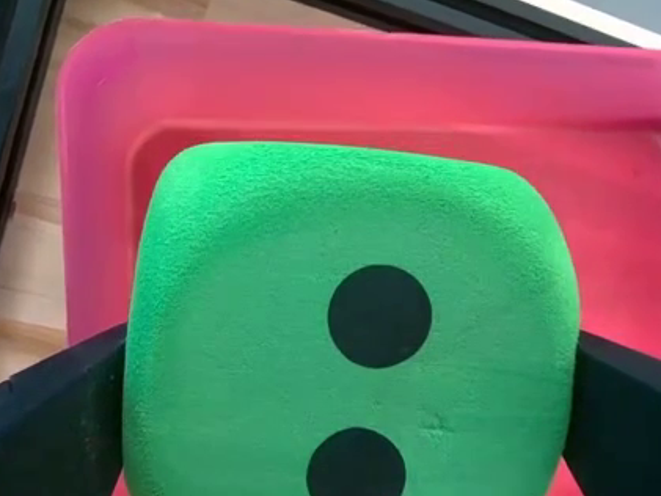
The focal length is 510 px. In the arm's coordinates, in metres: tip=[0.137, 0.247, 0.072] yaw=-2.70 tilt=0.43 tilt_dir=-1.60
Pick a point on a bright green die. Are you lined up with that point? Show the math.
Bright green die: at (346, 352)
Spot straight below the gripper: (341, 335)
Gap right in the picture ≈ -0.007 m
Gap up in the picture ≈ 0.001 m
Picture right, in the arm's axes = (cos(yaw), sin(yaw)) = (cos(-2.70), sin(-2.70)) = (-0.904, -0.427)
Picture up, in the arm's axes = (-sin(yaw), cos(yaw)) = (0.427, -0.904)
Move = gap right × picture right + gap up × picture up = -0.007 × (-0.904, -0.427) + 0.001 × (0.427, -0.904) = (0.007, 0.002) m
Goal = tip + move = (0.137, 0.247) + (0.007, 0.002) = (0.144, 0.249) m
Distance to move = √(0.007² + 0.002²) = 0.007 m
Lined up (within 0.02 m)? 0.007 < 0.02, so yes
